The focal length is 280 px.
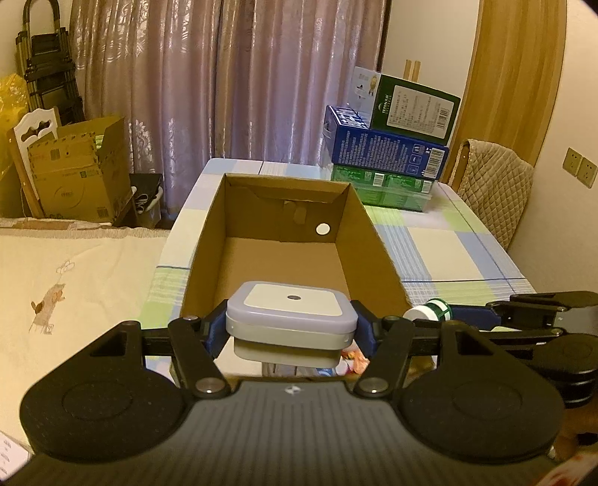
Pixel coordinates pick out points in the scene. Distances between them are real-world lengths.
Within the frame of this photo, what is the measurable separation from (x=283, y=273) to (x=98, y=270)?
66.7 cm

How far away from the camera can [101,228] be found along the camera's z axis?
881mm

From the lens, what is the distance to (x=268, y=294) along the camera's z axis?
0.435 ft

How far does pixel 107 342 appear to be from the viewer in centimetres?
7.3

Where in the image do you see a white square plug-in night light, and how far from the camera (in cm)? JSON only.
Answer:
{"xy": [291, 312], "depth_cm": 11.6}

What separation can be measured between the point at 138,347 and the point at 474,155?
3.158ft

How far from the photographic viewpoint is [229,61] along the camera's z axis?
1196 millimetres

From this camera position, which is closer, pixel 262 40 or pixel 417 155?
pixel 417 155

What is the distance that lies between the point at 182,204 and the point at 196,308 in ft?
5.336

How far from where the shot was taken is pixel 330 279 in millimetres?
453

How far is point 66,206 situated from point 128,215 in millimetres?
347

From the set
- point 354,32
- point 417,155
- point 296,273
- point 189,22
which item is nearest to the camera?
point 296,273

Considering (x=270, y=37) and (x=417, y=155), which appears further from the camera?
(x=270, y=37)

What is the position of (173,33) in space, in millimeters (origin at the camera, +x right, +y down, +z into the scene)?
(-651, -1104, 1110)

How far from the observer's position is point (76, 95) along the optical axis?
1.186m

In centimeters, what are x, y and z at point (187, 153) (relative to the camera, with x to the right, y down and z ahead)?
(-64.9, -51.2, 156.9)

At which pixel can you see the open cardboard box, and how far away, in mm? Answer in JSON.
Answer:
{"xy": [287, 239], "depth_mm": 513}

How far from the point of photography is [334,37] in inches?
47.21

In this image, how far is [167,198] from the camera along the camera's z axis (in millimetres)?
1710
